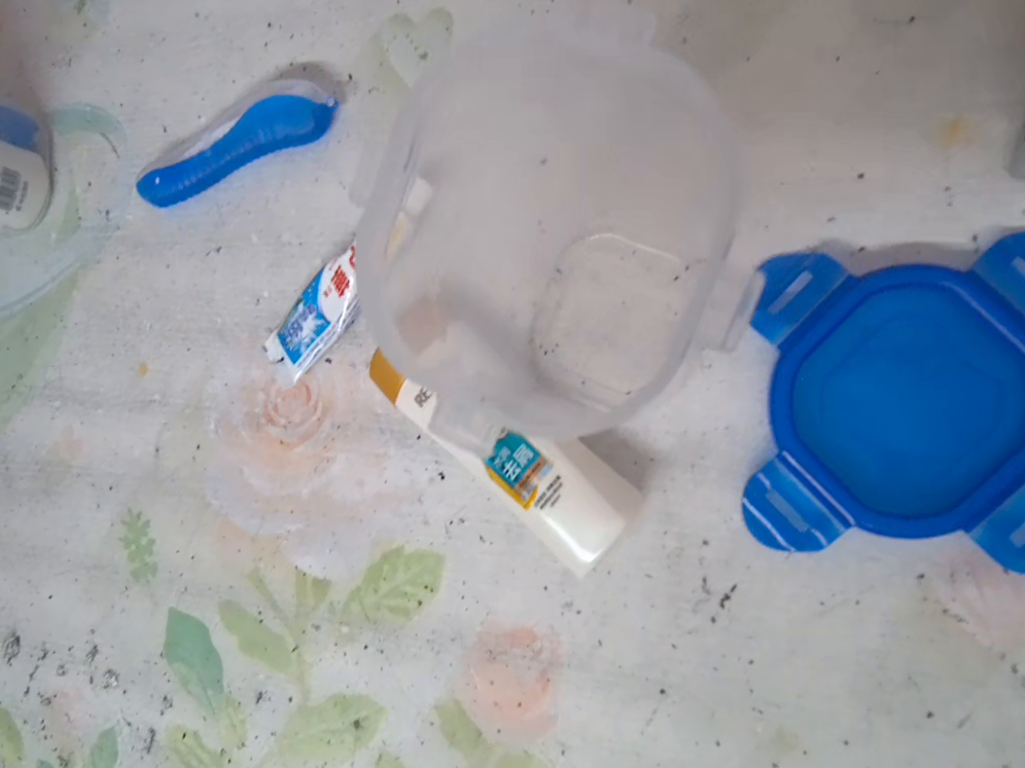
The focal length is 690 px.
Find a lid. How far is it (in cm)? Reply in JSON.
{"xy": [916, 371], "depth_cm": 23.6}
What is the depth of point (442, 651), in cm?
30.2
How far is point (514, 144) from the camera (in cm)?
28.9
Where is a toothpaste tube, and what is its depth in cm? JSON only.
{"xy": [326, 307], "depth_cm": 30.7}
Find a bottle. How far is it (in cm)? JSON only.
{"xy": [566, 491], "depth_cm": 25.6}
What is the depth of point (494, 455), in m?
0.266
